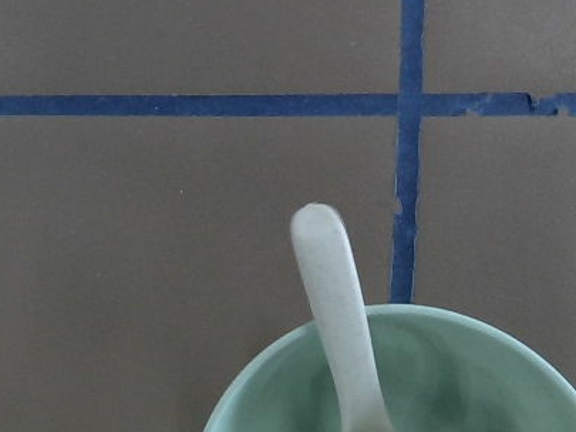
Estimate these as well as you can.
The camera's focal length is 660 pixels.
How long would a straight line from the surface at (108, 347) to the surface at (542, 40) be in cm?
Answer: The distance is about 22.7 centimetres.
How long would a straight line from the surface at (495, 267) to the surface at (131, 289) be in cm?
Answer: The distance is about 15.6 centimetres.
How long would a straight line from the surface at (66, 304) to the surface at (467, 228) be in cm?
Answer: The distance is about 17.9 centimetres.
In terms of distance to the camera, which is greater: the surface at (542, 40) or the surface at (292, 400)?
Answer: The surface at (542, 40) is the farther one.
